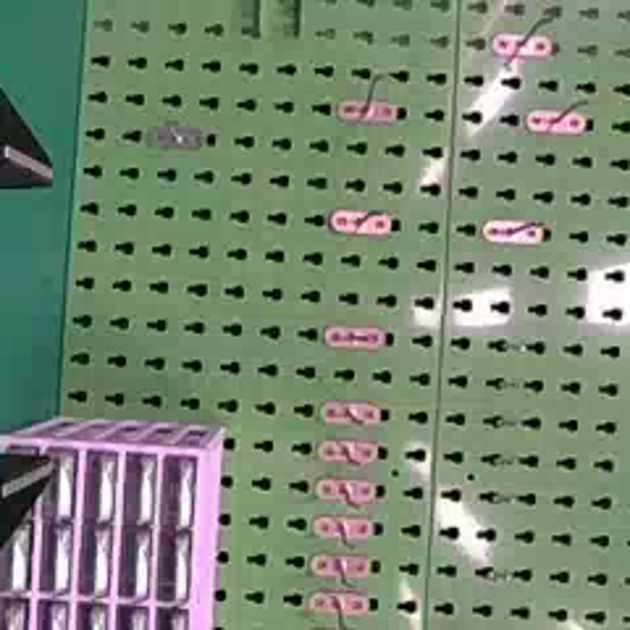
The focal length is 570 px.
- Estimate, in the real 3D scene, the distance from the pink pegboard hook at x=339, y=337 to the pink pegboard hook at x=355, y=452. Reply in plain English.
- About 0.153 m, straight-line.
